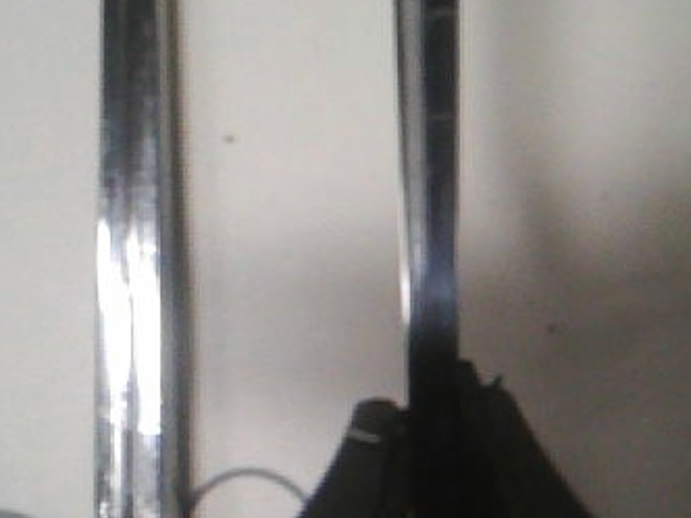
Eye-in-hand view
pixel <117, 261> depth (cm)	15.4
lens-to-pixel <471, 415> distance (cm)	10.7
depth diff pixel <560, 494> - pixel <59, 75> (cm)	-6.2
